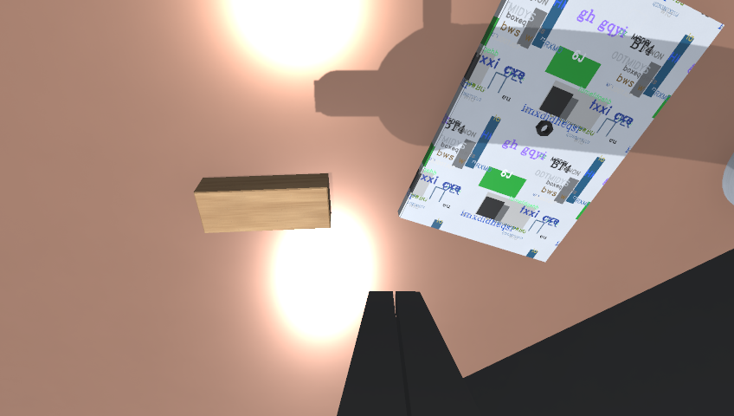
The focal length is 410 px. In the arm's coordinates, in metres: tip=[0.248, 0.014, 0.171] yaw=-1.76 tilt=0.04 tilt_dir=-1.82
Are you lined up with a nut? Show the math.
Nut: at (546, 130)
Going straight down, the gripper lands at: (367, 113)
Gap right in the picture ~ 0.125 m
Gap up in the picture ~ -0.010 m
Picture right, in the arm's axes = (cos(yaw), sin(yaw)) = (cos(-1.76), sin(-1.76)) = (-0.188, -0.982)
Picture up, in the arm's axes = (-sin(yaw), cos(yaw)) = (0.982, -0.188)
Move = gap right * picture right + gap up * picture up = 0.125 * (-0.188, -0.982) + (-0.010) * (0.982, -0.188) = (-0.033, -0.121) m
Target = tip + move = (0.248, 0.014) + (-0.033, -0.121) = (0.215, -0.107) m
Distance to move = sqrt((-0.033)**2 + (-0.121)**2) = 0.125 m
Lined up (within 0.02 m)? 0.125 >= 0.02, so no
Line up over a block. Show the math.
Block: at (264, 203)
Going straight down, the gripper lands at: (367, 113)
Gap right in the picture ~ -0.076 m
Gap up in the picture ~ -0.057 m
Picture right, in the arm's axes = (cos(yaw), sin(yaw)) = (cos(-1.76), sin(-1.76)) = (-0.188, -0.982)
Picture up, in the arm's axes = (-sin(yaw), cos(yaw)) = (0.982, -0.188)
Move = gap right * picture right + gap up * picture up = -0.076 * (-0.188, -0.982) + (-0.057) * (0.982, -0.188) = (-0.042, 0.085) m
Target = tip + move = (0.248, 0.014) + (-0.042, 0.085) = (0.206, 0.099) m
Distance to move = sqrt((-0.042)**2 + 0.085**2) = 0.095 m
Lined up to begin with (within 0.02 m)? 0.095 >= 0.02, so no
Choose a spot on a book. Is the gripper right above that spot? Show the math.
Book: at (562, 83)
Going straight down, the gripper lands at: (367, 113)
Gap right in the picture ~ 0.129 m
Gap up in the picture ~ 0.023 m
Picture right, in the arm's axes = (cos(yaw), sin(yaw)) = (cos(-1.76), sin(-1.76)) = (-0.188, -0.982)
Picture up, in the arm's axes = (-sin(yaw), cos(yaw)) = (0.982, -0.188)
Move = gap right * picture right + gap up * picture up = 0.129 * (-0.188, -0.982) + 0.023 * (0.982, -0.188) = (-0.002, -0.131) m
Target = tip + move = (0.248, 0.014) + (-0.002, -0.131) = (0.246, -0.117) m
Distance to move = sqrt((-0.002)**2 + (-0.131)**2) = 0.131 m
Lined up (within 0.02 m)? 0.131 >= 0.02, so no
